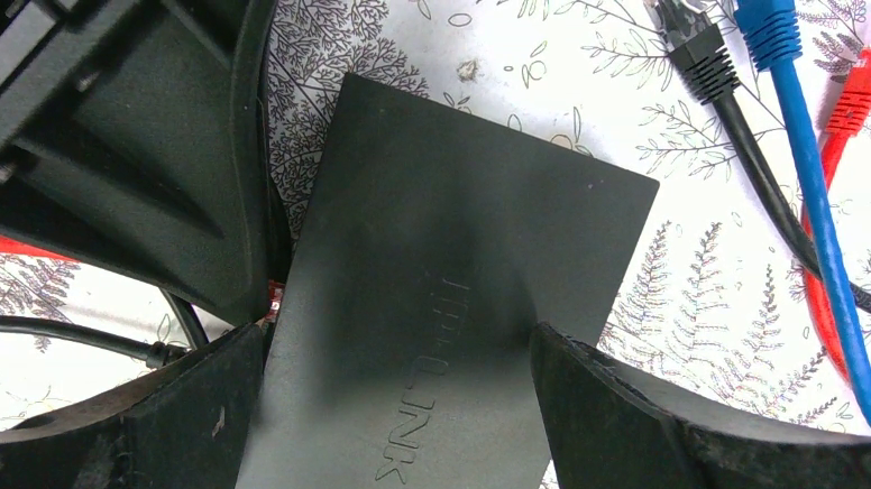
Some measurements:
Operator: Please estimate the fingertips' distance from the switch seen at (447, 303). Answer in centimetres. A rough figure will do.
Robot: I estimate 2 centimetres.
